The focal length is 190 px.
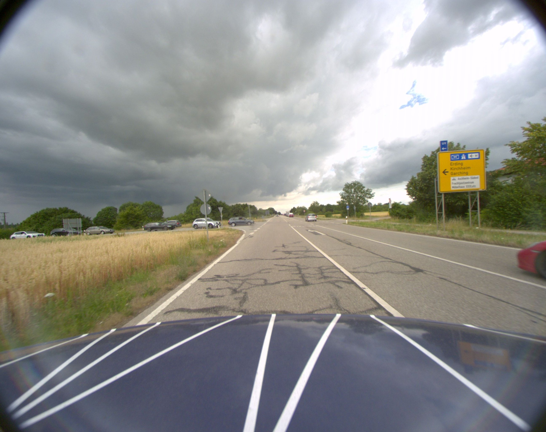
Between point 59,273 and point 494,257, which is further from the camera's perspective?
point 494,257

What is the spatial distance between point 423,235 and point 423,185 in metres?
12.5

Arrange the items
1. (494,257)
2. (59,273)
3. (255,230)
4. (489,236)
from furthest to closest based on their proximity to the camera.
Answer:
(255,230) → (489,236) → (494,257) → (59,273)

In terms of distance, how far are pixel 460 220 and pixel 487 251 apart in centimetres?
1748

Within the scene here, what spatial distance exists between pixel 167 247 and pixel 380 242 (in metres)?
9.98

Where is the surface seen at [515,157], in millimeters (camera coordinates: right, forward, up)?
(17663, 13998, 4451)

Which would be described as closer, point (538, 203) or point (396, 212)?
point (538, 203)

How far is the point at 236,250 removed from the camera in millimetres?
9010

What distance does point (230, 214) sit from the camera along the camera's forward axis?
6483cm

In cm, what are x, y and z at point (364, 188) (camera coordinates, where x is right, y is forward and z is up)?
(2013, 4246, 658)

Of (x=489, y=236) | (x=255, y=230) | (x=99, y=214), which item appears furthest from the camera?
(x=99, y=214)

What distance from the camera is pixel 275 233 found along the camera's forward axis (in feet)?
53.0

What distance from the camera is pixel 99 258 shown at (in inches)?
218

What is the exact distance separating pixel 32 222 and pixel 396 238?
273ft

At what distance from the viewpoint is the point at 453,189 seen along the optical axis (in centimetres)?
1123

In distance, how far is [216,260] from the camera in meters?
7.14

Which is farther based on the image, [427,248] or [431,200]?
[431,200]

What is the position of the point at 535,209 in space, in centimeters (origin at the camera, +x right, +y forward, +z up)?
(1656, 1215, 52)

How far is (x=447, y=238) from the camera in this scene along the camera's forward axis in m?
9.87

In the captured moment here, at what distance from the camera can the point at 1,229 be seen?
77468 mm

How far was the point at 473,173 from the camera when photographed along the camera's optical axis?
11139 millimetres

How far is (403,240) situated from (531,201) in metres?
10.1

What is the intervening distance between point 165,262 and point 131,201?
66.2 metres
